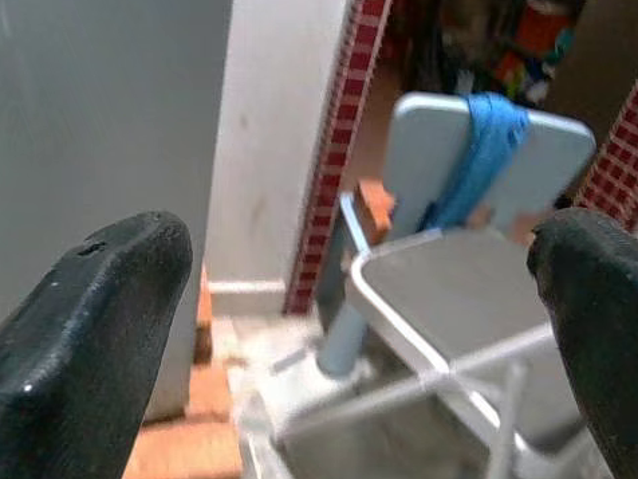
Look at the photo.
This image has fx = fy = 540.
Could you tell me how far apart the spot at pixel (x=258, y=83) and the spot at pixel (x=574, y=329) really are?
A: 923 millimetres
B: 430 millimetres
C: 200 millimetres
-> A
Between the spot at pixel (x=236, y=195) and the spot at pixel (x=177, y=266), which is further from where the shot was taken?
A: the spot at pixel (x=236, y=195)
B: the spot at pixel (x=177, y=266)
-> A
What's the distance between the spot at pixel (x=325, y=11) and the spot at pixel (x=327, y=195)?
A: 360 millimetres
B: 126 millimetres
C: 213 millimetres
-> A
Which one is closer to the lens, the spot at pixel (x=258, y=83) or the spot at pixel (x=327, y=195), in this image?
A: the spot at pixel (x=258, y=83)
B: the spot at pixel (x=327, y=195)
-> A
